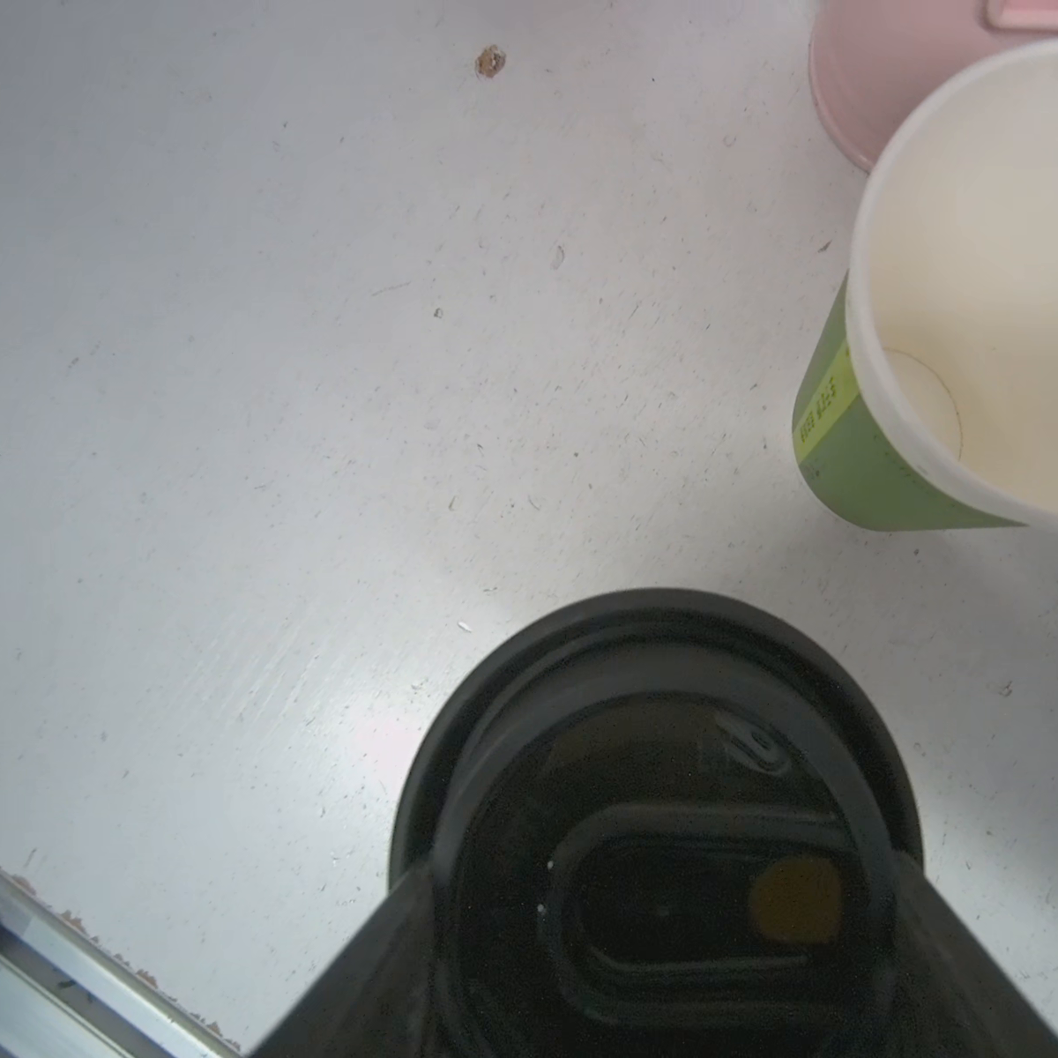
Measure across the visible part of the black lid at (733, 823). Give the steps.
Physical size ≈ 8.2 cm
Edges: (394, 823), (919, 823)
Apparent size = 919 − 394 = 525 px
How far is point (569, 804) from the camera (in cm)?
8.0
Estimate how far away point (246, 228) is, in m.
0.226
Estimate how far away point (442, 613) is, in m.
0.214
